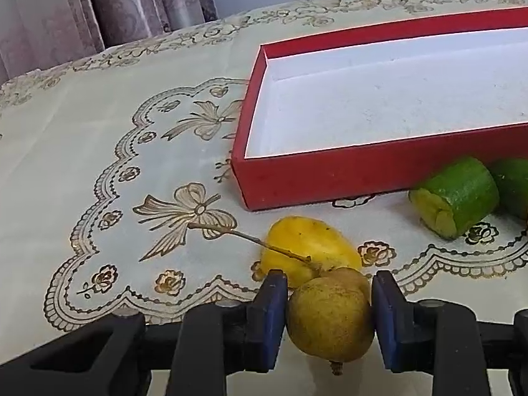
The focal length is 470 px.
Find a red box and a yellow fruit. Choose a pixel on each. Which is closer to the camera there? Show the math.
Red box: pixel (478, 149), depth ≈ 23.8 cm
Yellow fruit: pixel (310, 245), depth ≈ 20.2 cm
Depths: 20.2 < 23.8
Answer: yellow fruit
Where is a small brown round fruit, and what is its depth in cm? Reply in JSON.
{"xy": [329, 326], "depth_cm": 13.1}
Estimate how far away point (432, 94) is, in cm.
34.2
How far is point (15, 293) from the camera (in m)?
0.233
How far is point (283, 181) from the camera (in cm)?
25.1
